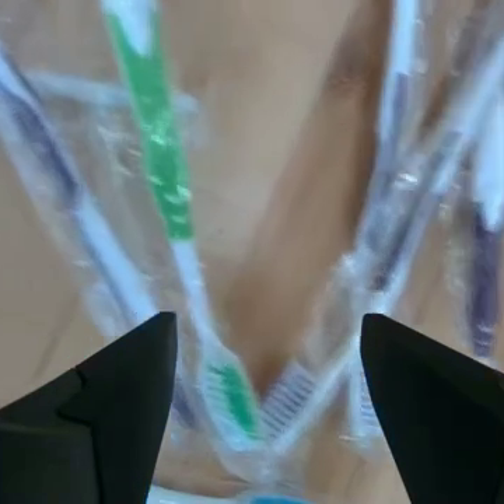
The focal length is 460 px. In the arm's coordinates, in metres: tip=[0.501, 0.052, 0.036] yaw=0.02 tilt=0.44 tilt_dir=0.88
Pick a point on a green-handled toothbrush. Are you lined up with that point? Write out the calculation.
Green-handled toothbrush: at (154, 157)
Going straight down, the gripper lands at: (220, 305)
Error right in the picture ≈ -0.022 m
Error up in the picture ≈ 0.046 m
Picture right, in the arm's axes = (cos(yaw), sin(yaw)) = (cos(0.02), sin(0.02)) = (1.000, 0.020)
Picture up, in the arm's axes = (-sin(yaw), cos(yaw)) = (-0.020, 1.000)
Move = error right × picture right + error up × picture up = -0.022 × (1.000, 0.020) + 0.046 × (-0.020, 1.000) = (-0.023, 0.046) m
New position = tip + move = (0.501, 0.052) + (-0.023, 0.046) = (0.478, 0.098) m
Distance to move = √((-0.023)² + 0.046²) = 0.051 m
Lined up (within 0.02 m)? 0.051 ≥ 0.02, so no
